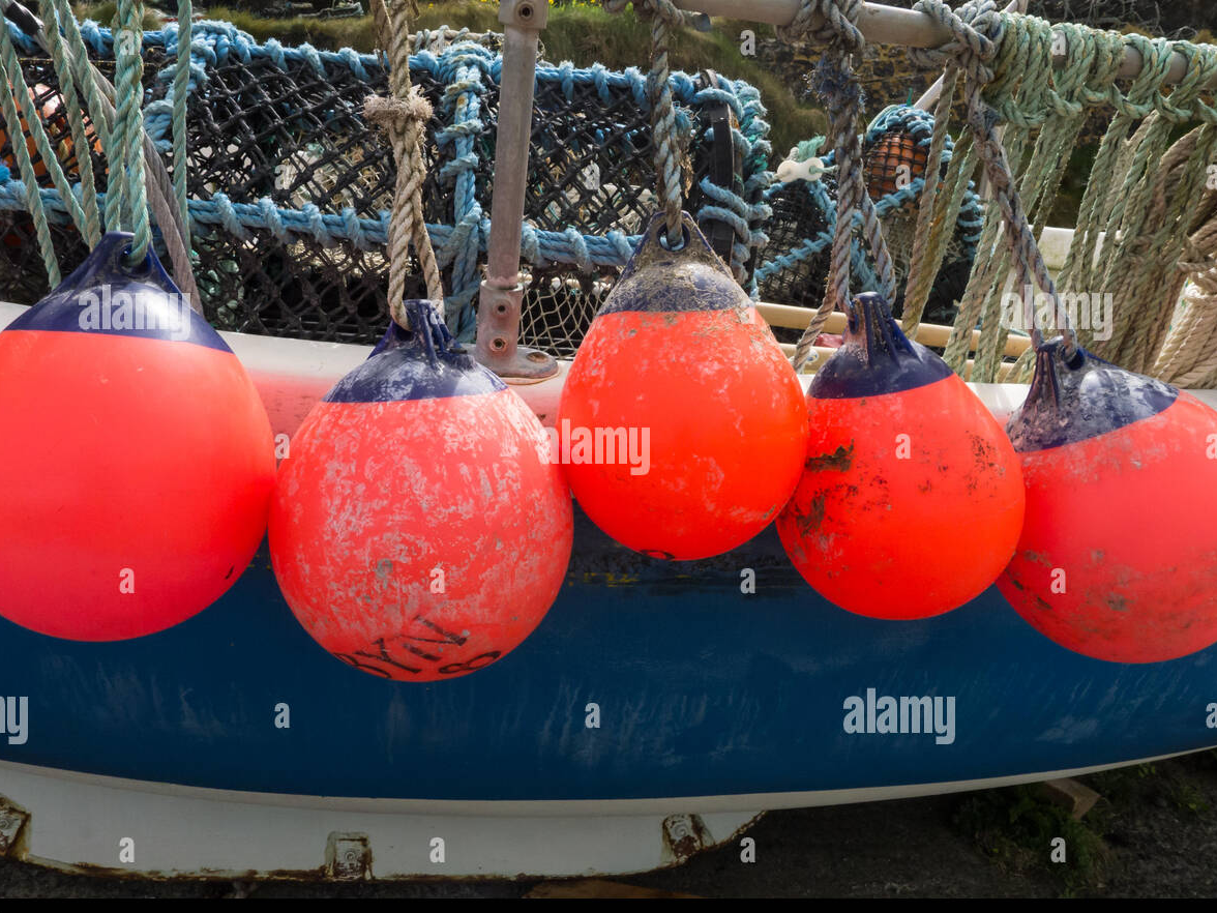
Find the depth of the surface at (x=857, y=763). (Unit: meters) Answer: Approx. 2.12 m
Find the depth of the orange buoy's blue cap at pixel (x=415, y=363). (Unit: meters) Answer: Approx. 1.49 m
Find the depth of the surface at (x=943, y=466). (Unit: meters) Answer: Approx. 1.51 m
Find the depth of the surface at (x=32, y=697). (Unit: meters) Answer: Approx. 1.90 m
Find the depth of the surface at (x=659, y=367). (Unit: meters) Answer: Approx. 1.47 m
